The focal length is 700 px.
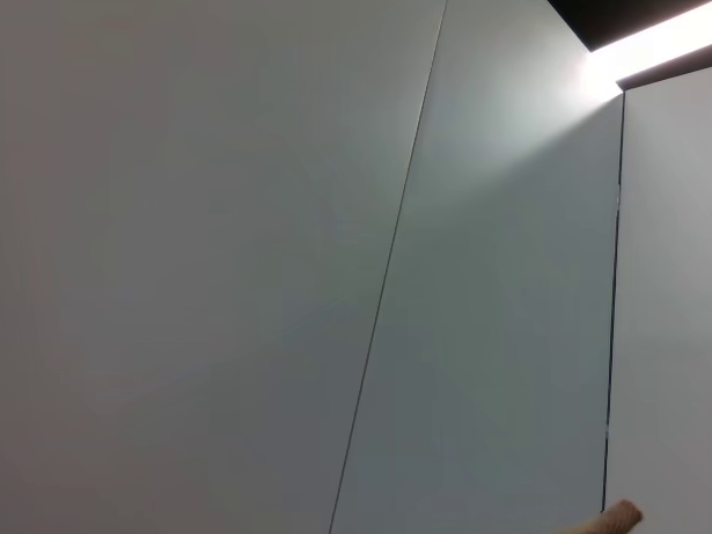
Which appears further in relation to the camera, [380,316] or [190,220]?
[380,316]

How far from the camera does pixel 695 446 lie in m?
0.78

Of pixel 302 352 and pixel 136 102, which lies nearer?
pixel 136 102

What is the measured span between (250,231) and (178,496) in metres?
0.20

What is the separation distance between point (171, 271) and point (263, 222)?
0.312 feet

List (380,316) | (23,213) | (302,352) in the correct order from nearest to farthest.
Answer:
(23,213) < (302,352) < (380,316)

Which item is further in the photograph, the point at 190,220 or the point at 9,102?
the point at 190,220

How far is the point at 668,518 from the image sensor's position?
0.75m

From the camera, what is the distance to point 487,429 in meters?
0.69

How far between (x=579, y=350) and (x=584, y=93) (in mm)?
394

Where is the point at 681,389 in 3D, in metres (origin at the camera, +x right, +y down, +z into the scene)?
(0.372, 0.141, 0.819)

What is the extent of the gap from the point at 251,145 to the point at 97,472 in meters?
0.27

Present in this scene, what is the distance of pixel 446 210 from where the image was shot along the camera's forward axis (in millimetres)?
737

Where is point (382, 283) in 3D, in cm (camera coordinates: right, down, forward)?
(2.4, 1.5, 64.3)

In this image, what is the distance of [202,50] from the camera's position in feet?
1.80

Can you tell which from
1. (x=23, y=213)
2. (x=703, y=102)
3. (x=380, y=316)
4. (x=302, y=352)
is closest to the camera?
(x=23, y=213)

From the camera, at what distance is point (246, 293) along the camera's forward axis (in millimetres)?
529

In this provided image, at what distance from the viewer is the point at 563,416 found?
790 millimetres

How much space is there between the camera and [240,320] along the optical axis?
520 mm

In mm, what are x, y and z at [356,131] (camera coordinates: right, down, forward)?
(0, -127, 662)

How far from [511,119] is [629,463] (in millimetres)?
425

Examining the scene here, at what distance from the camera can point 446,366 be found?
2.216 ft

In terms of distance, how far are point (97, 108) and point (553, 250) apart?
578mm
